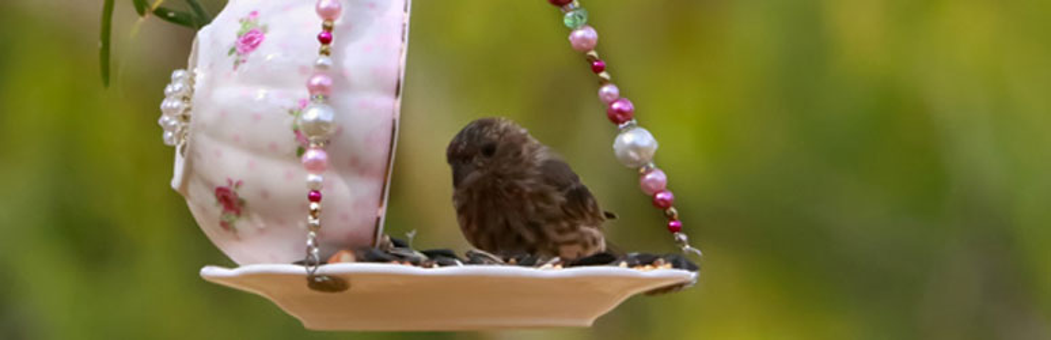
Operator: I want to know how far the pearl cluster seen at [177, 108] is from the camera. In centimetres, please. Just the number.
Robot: 55.2
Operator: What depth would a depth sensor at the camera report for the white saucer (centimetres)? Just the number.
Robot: 50.9
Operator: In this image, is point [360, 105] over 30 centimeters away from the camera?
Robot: Yep
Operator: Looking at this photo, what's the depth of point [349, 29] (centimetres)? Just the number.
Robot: 52.8
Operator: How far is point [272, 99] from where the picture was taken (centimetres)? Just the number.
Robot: 52.1
